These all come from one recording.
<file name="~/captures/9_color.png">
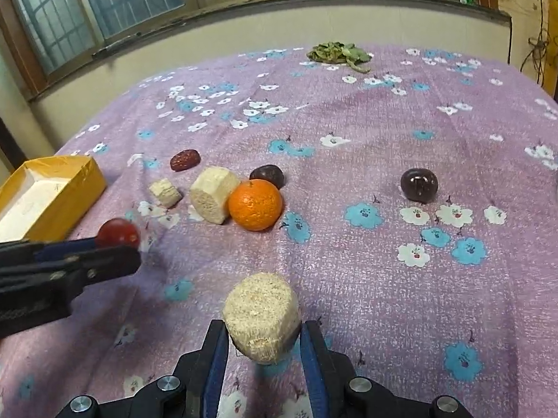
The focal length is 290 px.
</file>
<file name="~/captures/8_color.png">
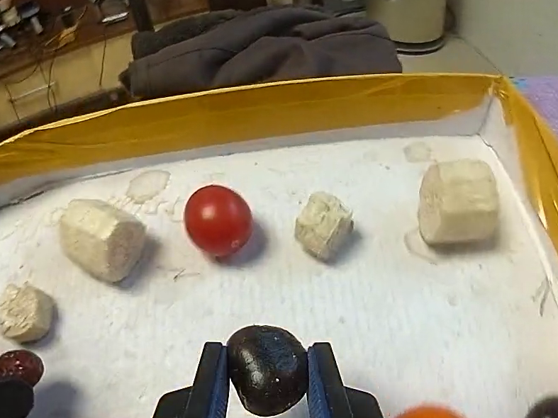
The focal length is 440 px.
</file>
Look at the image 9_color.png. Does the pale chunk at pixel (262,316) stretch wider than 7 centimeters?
no

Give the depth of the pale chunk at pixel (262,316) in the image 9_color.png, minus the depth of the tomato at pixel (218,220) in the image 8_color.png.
-6.8 centimeters

